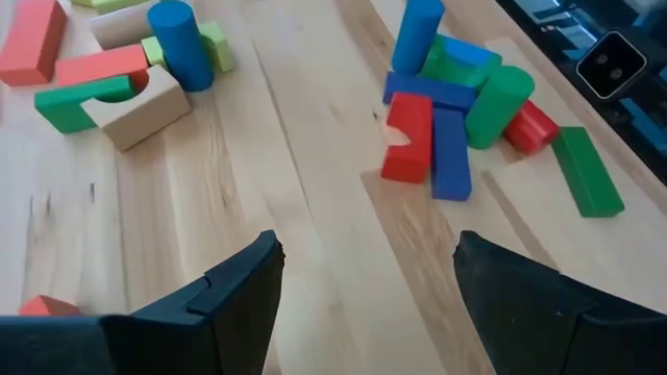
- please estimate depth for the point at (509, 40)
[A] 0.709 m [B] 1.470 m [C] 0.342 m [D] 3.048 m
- [C]
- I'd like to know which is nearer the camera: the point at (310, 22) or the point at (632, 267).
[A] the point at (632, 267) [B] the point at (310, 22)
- [A]
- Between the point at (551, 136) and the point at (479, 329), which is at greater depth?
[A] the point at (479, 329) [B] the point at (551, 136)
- [B]
